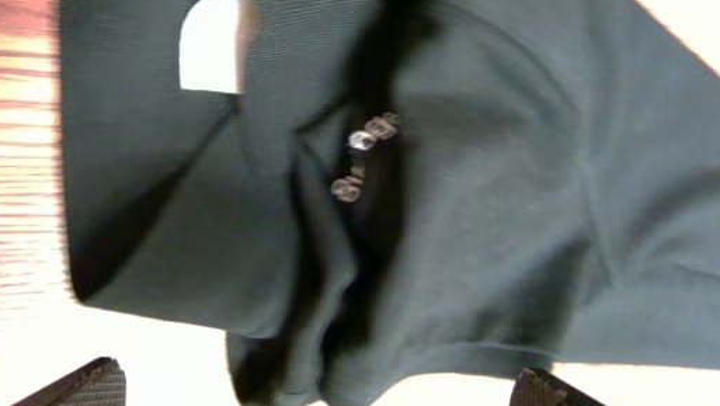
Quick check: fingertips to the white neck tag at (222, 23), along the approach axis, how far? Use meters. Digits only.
0.093

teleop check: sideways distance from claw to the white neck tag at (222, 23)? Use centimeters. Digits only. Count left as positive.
3.2

